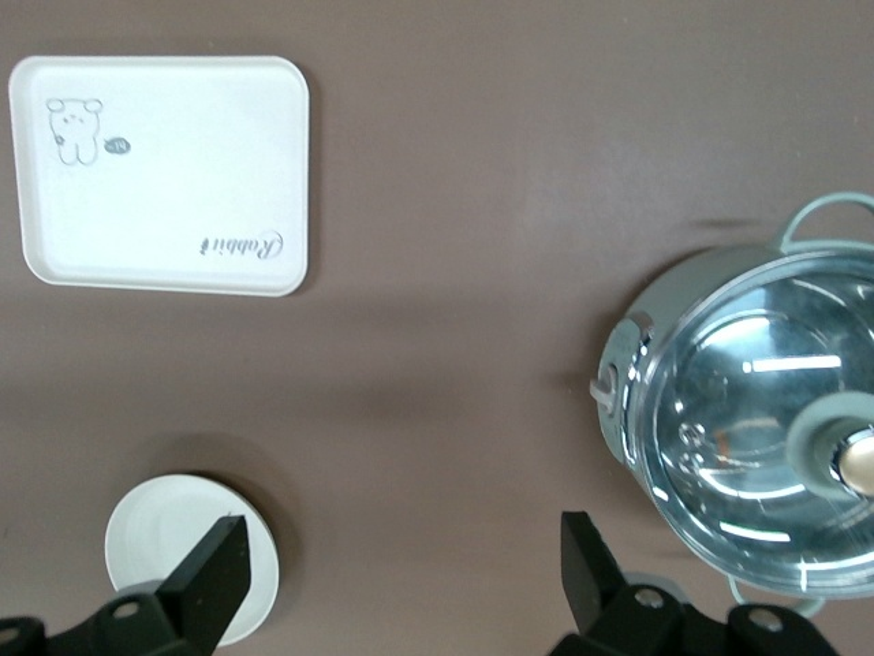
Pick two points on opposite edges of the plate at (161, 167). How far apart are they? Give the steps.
True size ≈ 22.4 cm
Edges: (159, 58), (159, 289)
Apparent size = 289 - 58 = 231 px
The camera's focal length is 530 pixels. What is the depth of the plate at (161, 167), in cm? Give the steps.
Depth = focal length * true size / apparent size = 530 * 22.4 / 231 = 51.4 cm
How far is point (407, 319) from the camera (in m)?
0.513
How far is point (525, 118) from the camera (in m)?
0.472
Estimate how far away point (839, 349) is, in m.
0.425
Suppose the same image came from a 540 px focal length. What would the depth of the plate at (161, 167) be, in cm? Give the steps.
Depth = focal length * true size / apparent size = 540 * 22.4 / 231 = 52.4 cm
